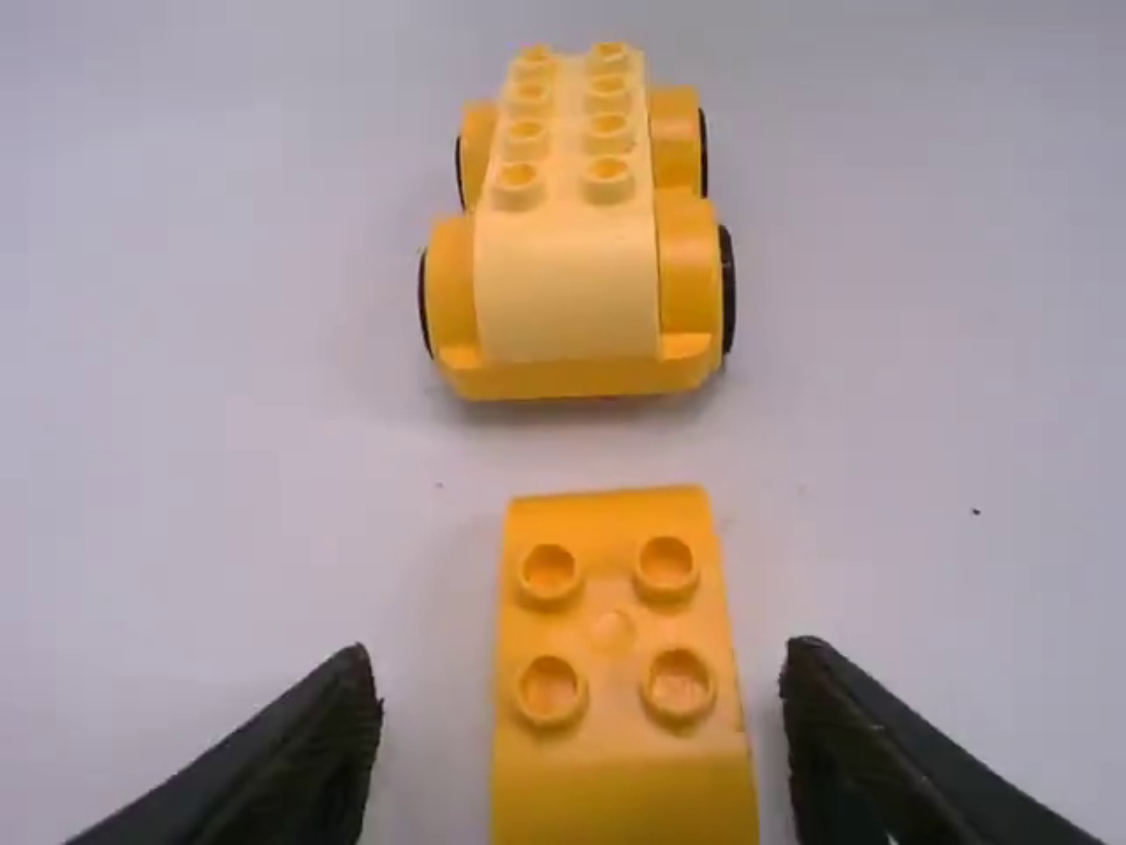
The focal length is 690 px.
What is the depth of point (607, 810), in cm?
8.0
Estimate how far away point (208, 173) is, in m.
0.22
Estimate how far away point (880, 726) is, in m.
0.07
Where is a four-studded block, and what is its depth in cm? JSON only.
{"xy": [611, 638], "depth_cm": 9.0}
